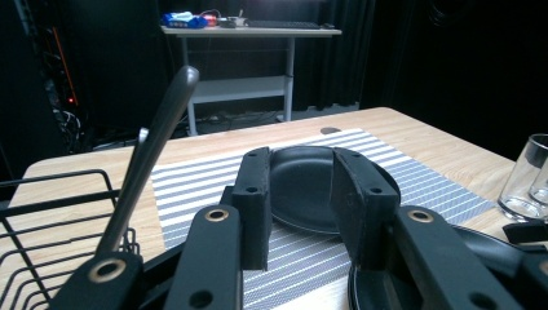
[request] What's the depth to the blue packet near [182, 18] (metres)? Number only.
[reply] 1.30
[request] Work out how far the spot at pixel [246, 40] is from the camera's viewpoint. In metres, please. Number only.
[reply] 1.94
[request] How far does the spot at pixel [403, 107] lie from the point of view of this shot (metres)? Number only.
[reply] 1.61
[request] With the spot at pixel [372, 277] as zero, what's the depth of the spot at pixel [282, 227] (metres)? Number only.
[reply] 0.09
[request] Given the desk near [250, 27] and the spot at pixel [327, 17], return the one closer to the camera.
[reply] desk near [250, 27]
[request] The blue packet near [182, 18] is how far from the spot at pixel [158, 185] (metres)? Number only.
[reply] 1.15
